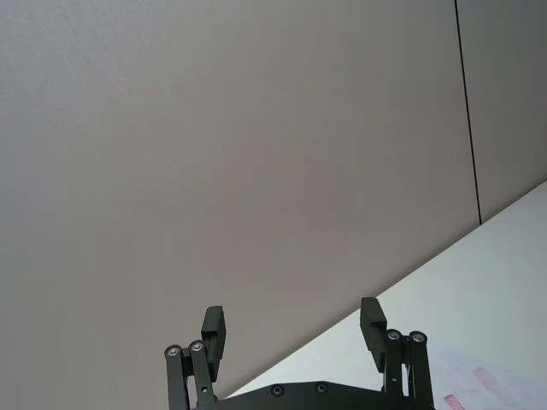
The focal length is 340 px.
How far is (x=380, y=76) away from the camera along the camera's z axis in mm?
417

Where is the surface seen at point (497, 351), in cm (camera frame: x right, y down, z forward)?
(21.2, 14.4, 31.7)

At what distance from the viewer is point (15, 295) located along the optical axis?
10.64 inches

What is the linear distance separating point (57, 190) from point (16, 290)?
8.8 centimetres

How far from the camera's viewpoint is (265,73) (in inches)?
13.59

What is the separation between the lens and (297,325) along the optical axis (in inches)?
16.03

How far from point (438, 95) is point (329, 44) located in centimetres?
19.3

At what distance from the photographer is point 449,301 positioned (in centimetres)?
40.4

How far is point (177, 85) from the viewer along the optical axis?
30.7cm

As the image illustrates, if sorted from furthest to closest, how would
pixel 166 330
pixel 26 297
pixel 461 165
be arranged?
pixel 461 165 > pixel 166 330 > pixel 26 297

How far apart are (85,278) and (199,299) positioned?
108 mm

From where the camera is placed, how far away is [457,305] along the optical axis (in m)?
0.393

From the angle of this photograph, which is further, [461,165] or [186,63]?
[461,165]

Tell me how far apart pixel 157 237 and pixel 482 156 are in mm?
509

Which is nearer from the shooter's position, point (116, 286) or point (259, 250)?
point (116, 286)

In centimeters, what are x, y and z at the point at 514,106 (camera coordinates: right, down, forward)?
(40.2, -15.8, 56.1)

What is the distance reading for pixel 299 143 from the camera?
37.5 centimetres

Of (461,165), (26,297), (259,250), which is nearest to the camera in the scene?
(26,297)

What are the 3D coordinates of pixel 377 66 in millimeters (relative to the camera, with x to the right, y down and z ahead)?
(126, -164, 412)

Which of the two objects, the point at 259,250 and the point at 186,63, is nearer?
the point at 186,63

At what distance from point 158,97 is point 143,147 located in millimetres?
47

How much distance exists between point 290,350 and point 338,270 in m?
0.113

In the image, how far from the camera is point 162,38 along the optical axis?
295 mm
